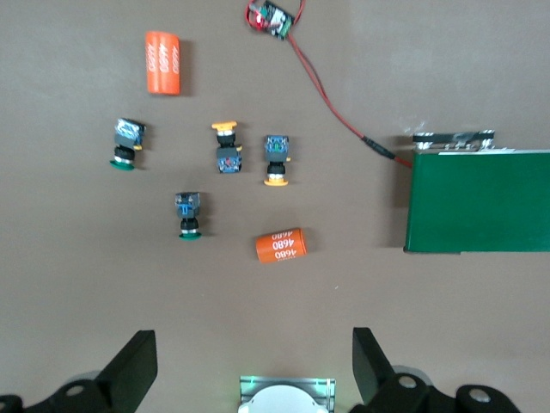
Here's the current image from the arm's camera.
The photo places the surface at (163, 300) at a depth of 63.7 centimetres.
The surface at (366, 138) has a depth from the camera of 52.4 centimetres.
The distance from the camera to the surface at (3, 237) is 61.4 centimetres.
The distance between the lens and the surface at (49, 63) is 51.8 centimetres.
Relative to the camera, the surface at (322, 225) sits at a depth of 57.5 centimetres.
From the lens, the surface at (232, 269) is about 61.0 centimetres away.
